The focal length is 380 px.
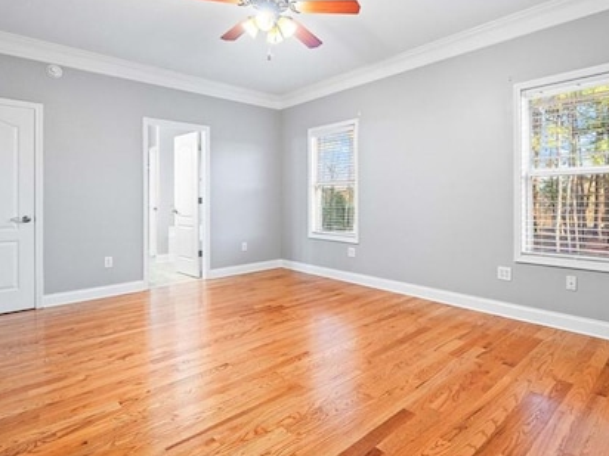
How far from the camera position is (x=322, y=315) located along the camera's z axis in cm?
380

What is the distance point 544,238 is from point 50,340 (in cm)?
431

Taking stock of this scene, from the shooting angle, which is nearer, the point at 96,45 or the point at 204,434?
the point at 204,434

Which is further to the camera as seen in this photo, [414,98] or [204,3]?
[414,98]

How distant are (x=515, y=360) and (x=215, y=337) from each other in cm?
236

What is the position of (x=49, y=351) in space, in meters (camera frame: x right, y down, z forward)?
(-1.88, 0.93, 3.20)

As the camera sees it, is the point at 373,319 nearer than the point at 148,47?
Yes

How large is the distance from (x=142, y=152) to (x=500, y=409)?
15.7 feet

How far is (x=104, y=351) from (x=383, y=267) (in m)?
3.00

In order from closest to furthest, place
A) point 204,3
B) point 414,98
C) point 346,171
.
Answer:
point 204,3 < point 414,98 < point 346,171

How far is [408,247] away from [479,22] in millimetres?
2445

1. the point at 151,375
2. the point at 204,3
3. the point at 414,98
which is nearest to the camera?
the point at 151,375

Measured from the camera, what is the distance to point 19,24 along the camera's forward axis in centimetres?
393

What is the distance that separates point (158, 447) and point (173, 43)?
12.6ft

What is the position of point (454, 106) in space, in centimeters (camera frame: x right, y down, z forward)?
(161, -128, 382)

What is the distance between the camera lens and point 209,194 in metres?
5.71

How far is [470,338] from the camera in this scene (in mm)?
2992

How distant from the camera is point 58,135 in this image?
4559mm

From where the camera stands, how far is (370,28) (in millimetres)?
3621

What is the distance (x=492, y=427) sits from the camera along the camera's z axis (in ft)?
6.05

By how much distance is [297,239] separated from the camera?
242 inches

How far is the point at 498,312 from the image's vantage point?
3.51 m

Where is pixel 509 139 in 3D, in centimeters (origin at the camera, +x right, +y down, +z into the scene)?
(195, -84, 336)
